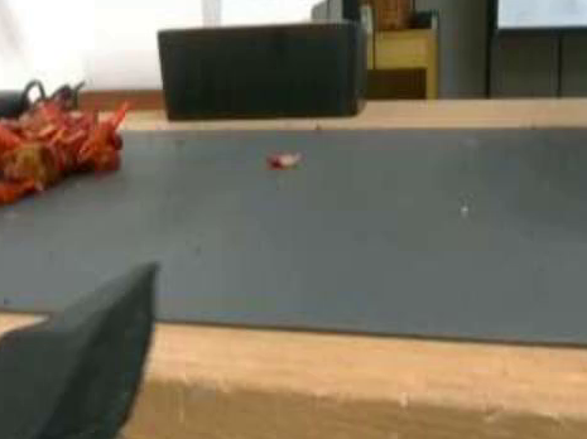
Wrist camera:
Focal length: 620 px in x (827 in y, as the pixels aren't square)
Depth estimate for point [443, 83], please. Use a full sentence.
Point [443, 83] has a depth from the camera of 264.9 centimeters.
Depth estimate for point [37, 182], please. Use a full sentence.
Point [37, 182] has a depth from the camera of 43.0 centimeters.
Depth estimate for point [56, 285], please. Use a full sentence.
Point [56, 285] has a depth from the camera of 26.9 centimeters.
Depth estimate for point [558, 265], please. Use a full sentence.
Point [558, 265] has a depth from the camera of 24.9 centimeters.
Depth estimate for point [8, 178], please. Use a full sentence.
Point [8, 178] has a depth from the camera of 42.5 centimeters.
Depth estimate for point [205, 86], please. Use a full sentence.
Point [205, 86] has a depth from the camera of 72.6 centimeters.
